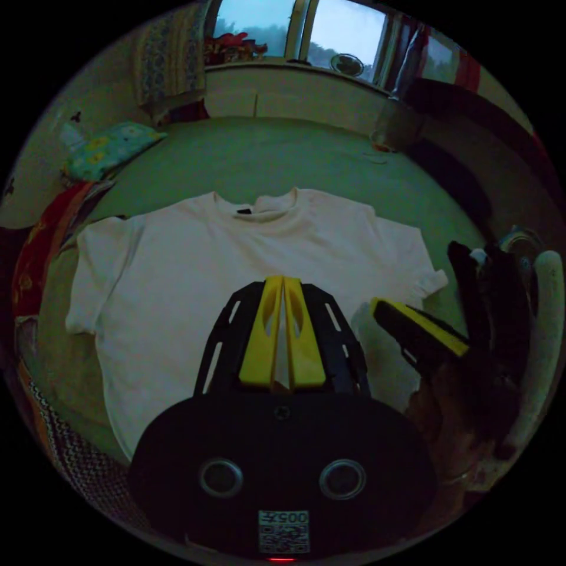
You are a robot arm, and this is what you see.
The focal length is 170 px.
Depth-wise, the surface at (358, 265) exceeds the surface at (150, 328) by 12 centimetres.
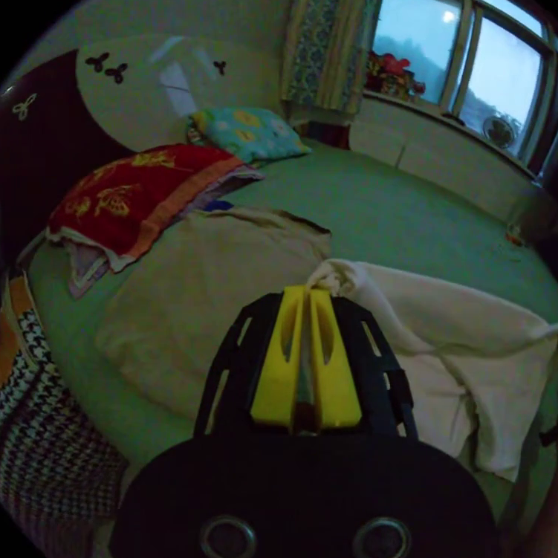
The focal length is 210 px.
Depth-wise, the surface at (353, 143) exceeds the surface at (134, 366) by 157 centimetres.
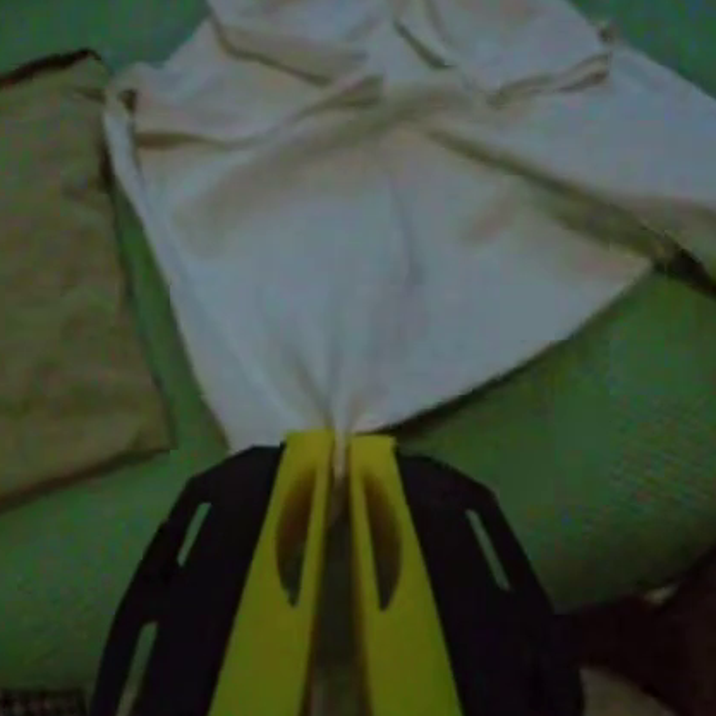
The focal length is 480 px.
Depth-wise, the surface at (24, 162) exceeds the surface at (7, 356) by 8 centimetres.
